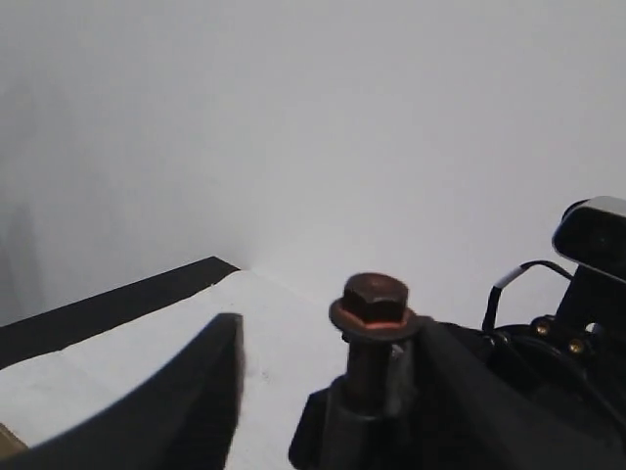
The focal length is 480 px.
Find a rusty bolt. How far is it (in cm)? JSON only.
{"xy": [375, 298], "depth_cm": 9.9}
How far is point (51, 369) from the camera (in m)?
0.506
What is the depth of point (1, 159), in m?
1.052
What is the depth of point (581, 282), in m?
0.188
